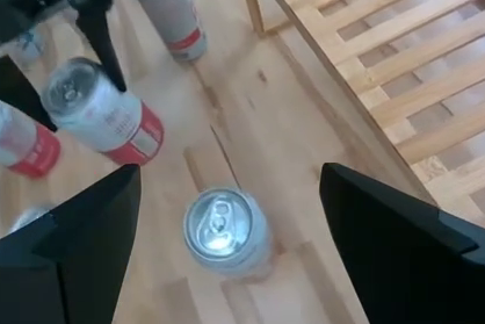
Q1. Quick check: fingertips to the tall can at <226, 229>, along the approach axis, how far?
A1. ~13.6 cm.

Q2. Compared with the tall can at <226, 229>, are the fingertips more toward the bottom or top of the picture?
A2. Top.

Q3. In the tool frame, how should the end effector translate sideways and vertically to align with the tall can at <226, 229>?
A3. Right by 0.6 cm; down by 11.8 cm.

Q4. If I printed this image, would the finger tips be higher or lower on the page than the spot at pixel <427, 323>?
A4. Higher.

